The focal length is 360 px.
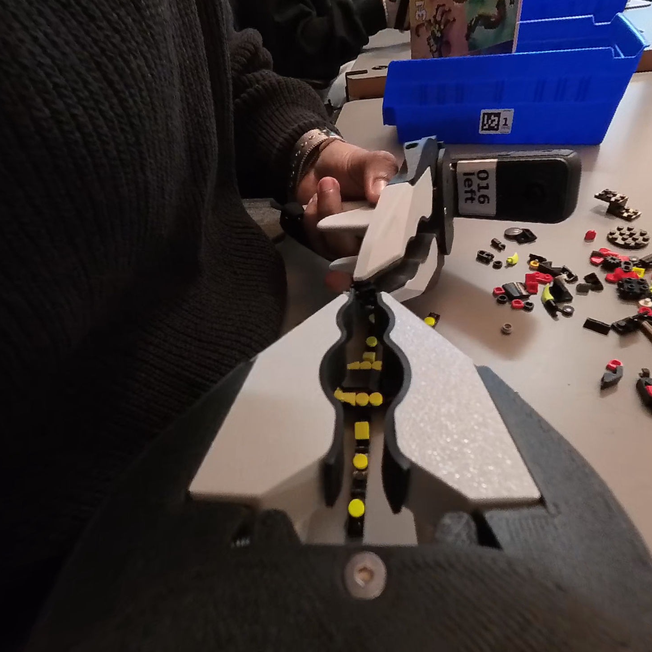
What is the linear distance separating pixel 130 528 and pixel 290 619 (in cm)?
3.2

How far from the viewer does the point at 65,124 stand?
0.12 m

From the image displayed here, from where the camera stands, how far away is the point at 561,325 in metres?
0.24

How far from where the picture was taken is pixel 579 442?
0.605 feet

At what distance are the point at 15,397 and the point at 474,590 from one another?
16.5 cm

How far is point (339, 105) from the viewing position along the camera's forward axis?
0.86 m

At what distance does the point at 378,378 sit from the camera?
21.8 centimetres

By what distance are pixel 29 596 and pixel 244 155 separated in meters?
0.33

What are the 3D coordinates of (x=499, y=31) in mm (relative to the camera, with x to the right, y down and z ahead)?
(229, -383, 444)

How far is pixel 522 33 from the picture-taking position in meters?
0.52

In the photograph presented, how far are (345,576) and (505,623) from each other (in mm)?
21

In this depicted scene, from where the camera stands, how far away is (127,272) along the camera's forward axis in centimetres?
18.1

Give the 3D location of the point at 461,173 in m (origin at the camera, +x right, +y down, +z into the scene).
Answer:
(0.102, -0.112, 0.254)

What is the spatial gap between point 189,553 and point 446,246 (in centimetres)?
23.1

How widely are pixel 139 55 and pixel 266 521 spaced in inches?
6.74

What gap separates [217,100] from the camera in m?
0.25

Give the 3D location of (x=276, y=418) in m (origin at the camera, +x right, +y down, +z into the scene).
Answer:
(-0.010, 0.020, 0.080)

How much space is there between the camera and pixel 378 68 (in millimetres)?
738
